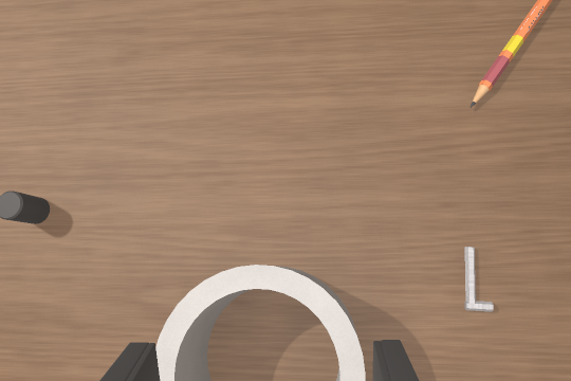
Question: If I want the fingers aimed exactly at the cylinder near 22,207, how do I shift them without going forward?
(A) 151 mm to the right; 19 mm up
(B) 151 mm to the left; 19 mm up
Answer: (B) 151 mm to the left; 19 mm up

Question: Please state the horizontal and vertical adjustment that aligns the gripper's axis with the pencil near 511,49.
(A) 136 mm to the right; 108 mm down
(B) 136 mm to the right; 108 mm up
(C) 136 mm to the left; 108 mm up
(D) 136 mm to the left; 108 mm down
Answer: (B) 136 mm to the right; 108 mm up

Question: Operator question: is the surface at 355,49 to the gripper's left in this view?
(A) Yes
(B) No
Answer: (B) No

Question: To point the jaws dead-on at the surface at 334,0, how much should they move horizontally and vertically in the gripper frame?
(A) 31 mm to the right; 141 mm up
(B) 31 mm to the left; 141 mm down
(C) 31 mm to the right; 141 mm down
(D) 31 mm to the left; 141 mm up
Answer: (A) 31 mm to the right; 141 mm up

Question: Along the approach direction, how far is the pencil near 511,49 past the fingertips?
(A) 238 mm
(B) 147 mm
Answer: (B) 147 mm

Question: Quick one: lateral offset from the jaws to the hex key near 472,285?
(A) 104 mm to the right
(B) 104 mm to the left
Answer: (A) 104 mm to the right

Question: Does reaching the roll of tape near 201,319 mean moving the hand left or right?
(A) left
(B) right
Answer: (A) left

